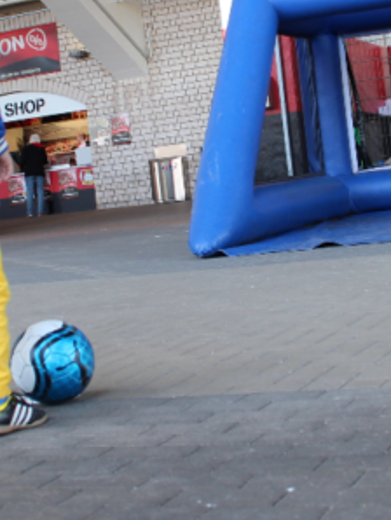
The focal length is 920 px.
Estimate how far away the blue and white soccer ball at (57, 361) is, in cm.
317.4
